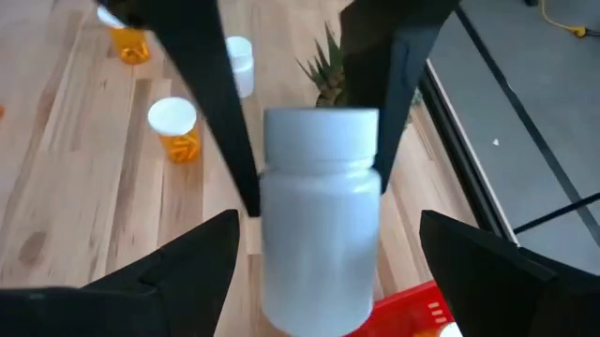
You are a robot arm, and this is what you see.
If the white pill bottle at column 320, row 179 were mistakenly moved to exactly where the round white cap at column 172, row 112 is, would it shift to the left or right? left
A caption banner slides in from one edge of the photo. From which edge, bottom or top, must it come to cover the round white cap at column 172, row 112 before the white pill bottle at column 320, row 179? top
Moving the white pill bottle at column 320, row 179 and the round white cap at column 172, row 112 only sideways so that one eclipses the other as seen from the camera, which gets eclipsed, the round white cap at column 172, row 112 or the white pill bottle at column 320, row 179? the round white cap
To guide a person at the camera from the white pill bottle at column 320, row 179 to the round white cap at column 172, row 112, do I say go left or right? left
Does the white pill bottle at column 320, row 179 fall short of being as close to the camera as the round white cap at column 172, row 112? no
